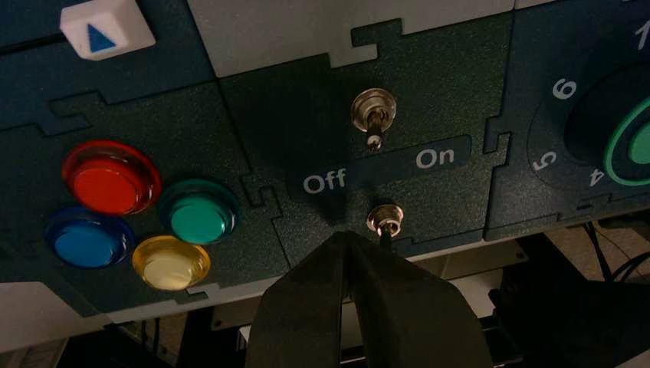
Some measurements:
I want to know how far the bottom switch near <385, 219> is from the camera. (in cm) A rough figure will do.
15 cm
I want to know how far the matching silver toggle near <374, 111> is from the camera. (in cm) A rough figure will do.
12 cm
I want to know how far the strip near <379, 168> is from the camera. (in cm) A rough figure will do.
14 cm
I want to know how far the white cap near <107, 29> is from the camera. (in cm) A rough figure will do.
9 cm
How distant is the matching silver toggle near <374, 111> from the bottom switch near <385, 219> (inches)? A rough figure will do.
2 in
